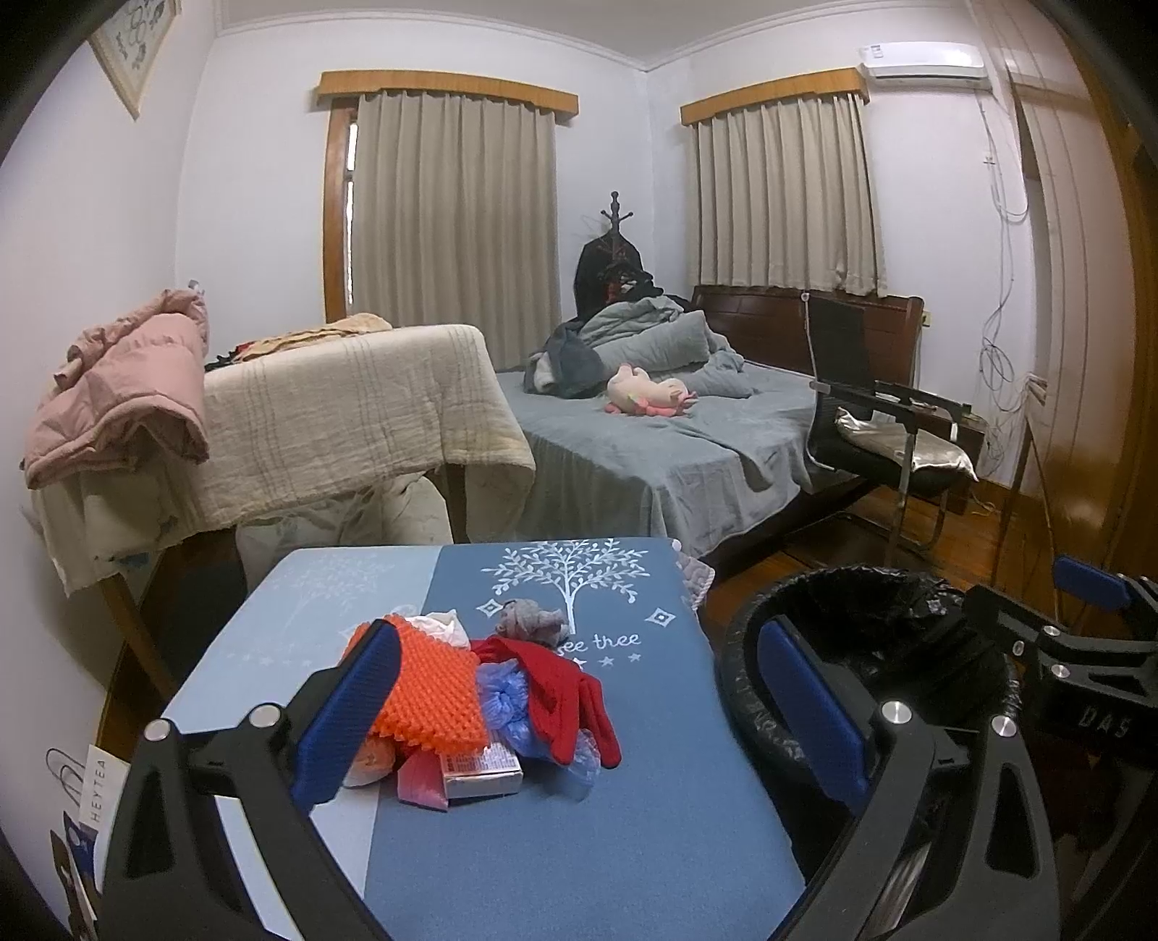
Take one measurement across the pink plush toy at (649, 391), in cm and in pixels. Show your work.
Physical span ≈ 29.9 cm
Opposite edges: (606, 387), (694, 396)
Span in pixels = sqrt((694 - 606)^2 + (396 - 387)^2) = 88 px
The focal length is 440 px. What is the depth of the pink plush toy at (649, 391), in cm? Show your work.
Depth = focal length * physical span / span in pixels = 440 * 29.9 / 88 = 149.5 cm
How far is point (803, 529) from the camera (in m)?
1.590
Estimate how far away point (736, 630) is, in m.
0.415
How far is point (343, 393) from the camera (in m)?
0.703
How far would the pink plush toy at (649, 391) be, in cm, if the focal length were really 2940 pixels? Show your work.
Depth = focal length * physical span / span in pixels = 2940 * 29.9 / 88 = 998.9 cm
